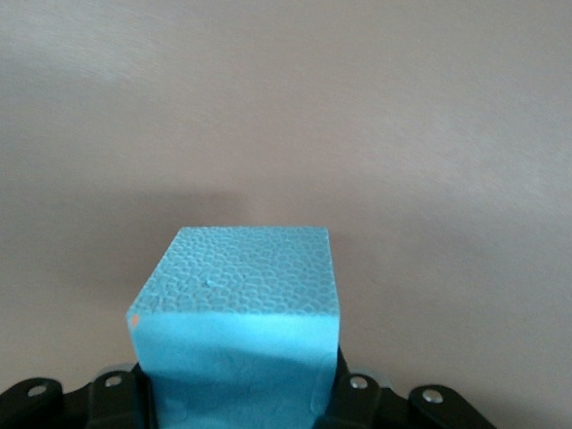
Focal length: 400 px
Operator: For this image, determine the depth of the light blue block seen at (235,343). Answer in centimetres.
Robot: 11.0 centimetres
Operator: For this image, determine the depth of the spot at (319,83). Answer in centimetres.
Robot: 22.1 centimetres
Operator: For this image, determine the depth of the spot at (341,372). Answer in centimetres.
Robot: 12.4 centimetres
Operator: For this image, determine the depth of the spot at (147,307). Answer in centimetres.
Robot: 11.1 centimetres
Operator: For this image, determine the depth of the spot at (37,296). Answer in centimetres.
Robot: 23.6 centimetres
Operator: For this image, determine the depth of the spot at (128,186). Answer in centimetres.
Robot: 22.6 centimetres
